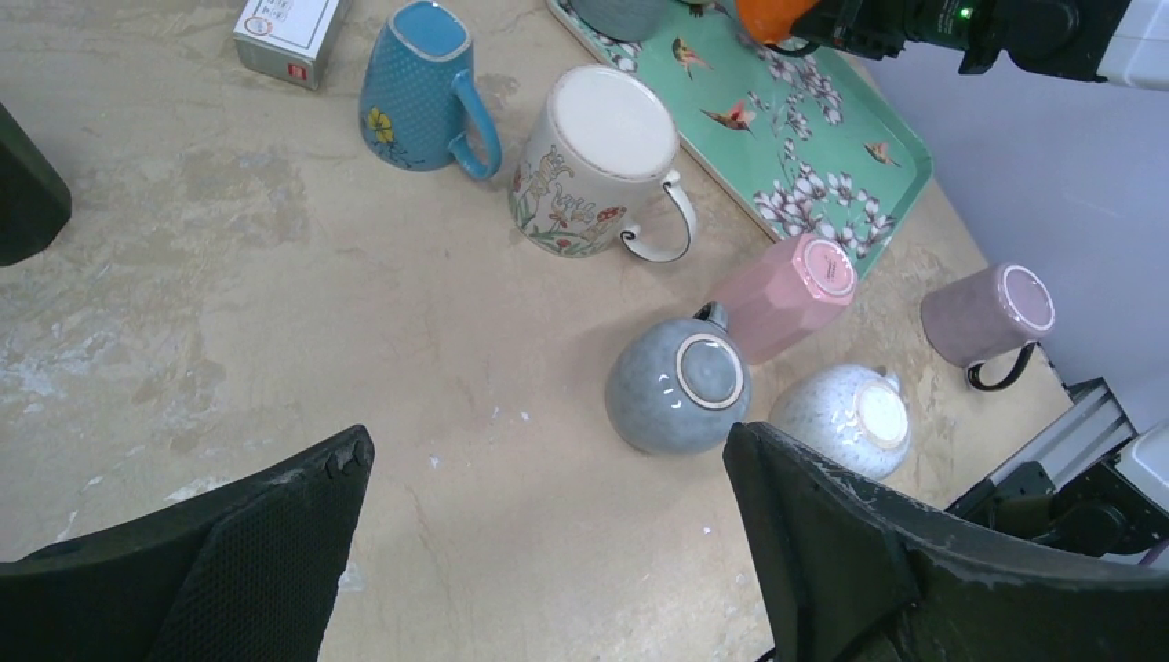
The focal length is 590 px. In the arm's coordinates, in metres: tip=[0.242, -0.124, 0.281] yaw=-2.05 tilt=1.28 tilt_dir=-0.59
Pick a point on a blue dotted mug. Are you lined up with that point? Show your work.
Blue dotted mug: at (419, 102)
Spot straight below the gripper: (428, 541)
Offset right in the image ≈ -0.049 m
Offset up in the image ≈ 0.277 m
Image right, in the arm's axes = (cos(yaw), sin(yaw)) = (cos(-2.05), sin(-2.05)) = (-0.461, -0.887)
Image up, in the arm's axes = (-sin(yaw), cos(yaw)) = (0.887, -0.461)
Move = offset right × image right + offset up × image up = -0.049 × (-0.461, -0.887) + 0.277 × (0.887, -0.461) = (0.268, -0.084) m
New position = tip + move = (0.242, -0.124) + (0.268, -0.084) = (0.510, -0.208) m
Length of the move = √(0.268² + (-0.084)²) = 0.281 m
Lined up (within 0.02 m)? 0.281 ≥ 0.02, so no
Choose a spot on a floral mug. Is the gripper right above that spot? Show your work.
Floral mug: at (594, 168)
Spot straight below the gripper: (428, 541)
Offset right in the image ≈ 0.067 m
Offset up in the image ≈ 0.226 m
Image right, in the arm's axes = (cos(yaw), sin(yaw)) = (cos(-2.05), sin(-2.05)) = (-0.461, -0.887)
Image up, in the arm's axes = (-sin(yaw), cos(yaw)) = (0.887, -0.461)
Move = offset right × image right + offset up × image up = 0.067 × (-0.461, -0.887) + 0.226 × (0.887, -0.461) = (0.170, -0.164) m
New position = tip + move = (0.242, -0.124) + (0.170, -0.164) = (0.412, -0.288) m
Length of the move = √(0.170² + (-0.164)²) = 0.236 m
Lined up (within 0.02 m)? 0.236 ≥ 0.02, so no
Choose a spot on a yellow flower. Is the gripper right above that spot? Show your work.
Yellow flower: at (379, 123)
Spot straight below the gripper: (428, 541)
Offset right in the image ≈ -0.074 m
Offset up in the image ≈ 0.279 m
Image right, in the arm's axes = (cos(yaw), sin(yaw)) = (cos(-2.05), sin(-2.05)) = (-0.461, -0.887)
Image up, in the arm's axes = (-sin(yaw), cos(yaw)) = (0.887, -0.461)
Move = offset right × image right + offset up × image up = -0.074 × (-0.461, -0.887) + 0.279 × (0.887, -0.461) = (0.282, -0.063) m
New position = tip + move = (0.242, -0.124) + (0.282, -0.063) = (0.524, -0.187) m
Length of the move = √(0.282² + (-0.063)²) = 0.289 m
Lined up (within 0.02 m)? 0.289 ≥ 0.02, so no
